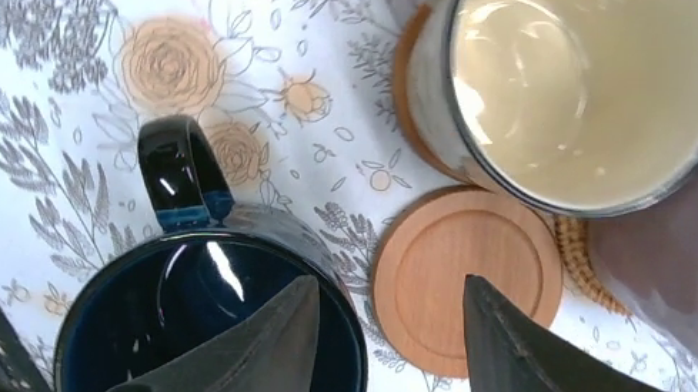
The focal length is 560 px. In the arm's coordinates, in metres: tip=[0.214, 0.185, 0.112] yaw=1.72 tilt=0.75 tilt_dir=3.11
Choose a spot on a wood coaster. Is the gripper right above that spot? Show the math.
Wood coaster: at (463, 231)
Spot straight below the gripper: (356, 227)
Gap right in the image ~ 0.047 m
Gap up in the image ~ -0.002 m
Image right, in the arm's axes = (cos(yaw), sin(yaw)) = (cos(1.72), sin(1.72)) = (-0.149, 0.989)
Image up, in the arm's axes = (-sin(yaw), cos(yaw)) = (-0.989, -0.149)
Move = gap right * image right + gap up * image up = 0.047 * (-0.149, 0.989) + (-0.002) * (-0.989, -0.149) = (-0.005, 0.047) m
New position = tip + move = (0.214, 0.185) + (-0.005, 0.047) = (0.209, 0.232) m
Distance to move = sqrt((-0.005)**2 + 0.047**2) = 0.047 m
Lined up (within 0.02 m)? 0.047 >= 0.02, so no
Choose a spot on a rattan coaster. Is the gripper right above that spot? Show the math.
Rattan coaster: at (571, 230)
Spot straight below the gripper: (356, 227)
Gap right in the image ~ 0.100 m
Gap up in the image ~ -0.003 m
Image right, in the arm's axes = (cos(yaw), sin(yaw)) = (cos(1.72), sin(1.72)) = (-0.149, 0.989)
Image up, in the arm's axes = (-sin(yaw), cos(yaw)) = (-0.989, -0.149)
Move = gap right * image right + gap up * image up = 0.100 * (-0.149, 0.989) + (-0.003) * (-0.989, -0.149) = (-0.012, 0.099) m
New position = tip + move = (0.214, 0.185) + (-0.012, 0.099) = (0.202, 0.284) m
Distance to move = sqrt((-0.012)**2 + 0.099**2) = 0.100 m
Lined up (within 0.02 m)? 0.100 >= 0.02, so no
